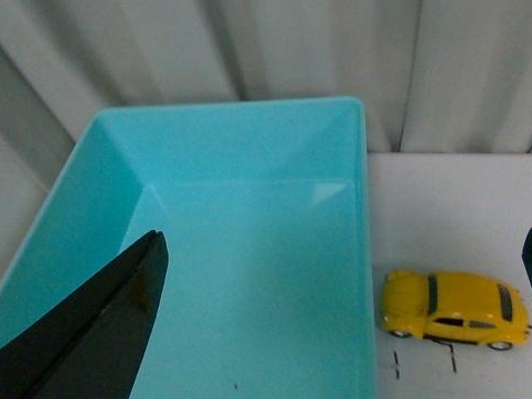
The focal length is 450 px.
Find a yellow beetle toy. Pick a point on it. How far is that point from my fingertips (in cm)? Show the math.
Where the fingertips would meet: pixel (337, 234), depth: about 10.2 cm
Yellow beetle toy: pixel (452, 310), depth: about 30.2 cm
Ahead = object depth - fingertip depth = 30.2 - 10.2 = 20.0 cm
Right of the fingertips: about 9.7 cm
Down from the fingertips: about 9.5 cm
Distance = sqrt(ahead^2 + right^2 + down^2) = sqrt(20.0^2 + 9.7^2 + 9.5^2) = 24.2 cm
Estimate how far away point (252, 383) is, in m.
0.321
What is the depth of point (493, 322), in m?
0.298
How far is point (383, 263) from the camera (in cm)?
37.6
